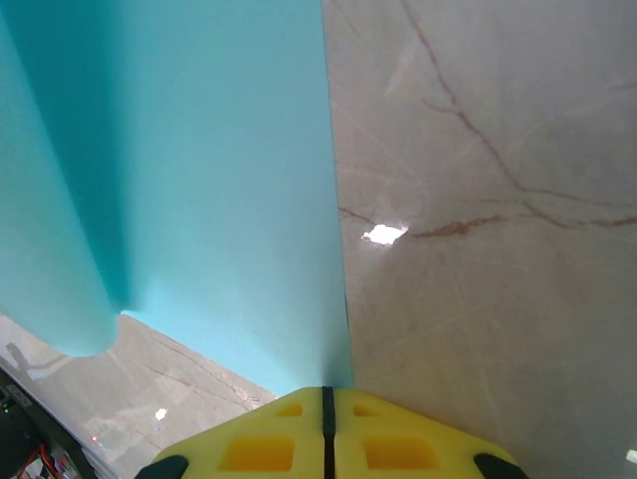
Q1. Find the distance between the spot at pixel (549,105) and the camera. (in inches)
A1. around 1.8 inches

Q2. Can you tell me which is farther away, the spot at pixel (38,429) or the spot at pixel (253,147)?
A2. the spot at pixel (38,429)

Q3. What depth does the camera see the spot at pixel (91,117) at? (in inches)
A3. around 4.0 inches

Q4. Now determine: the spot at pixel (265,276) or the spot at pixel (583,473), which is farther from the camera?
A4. the spot at pixel (265,276)

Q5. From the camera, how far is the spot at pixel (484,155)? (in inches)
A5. around 2.0 inches

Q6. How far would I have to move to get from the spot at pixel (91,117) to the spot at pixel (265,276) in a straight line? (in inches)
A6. around 2.3 inches

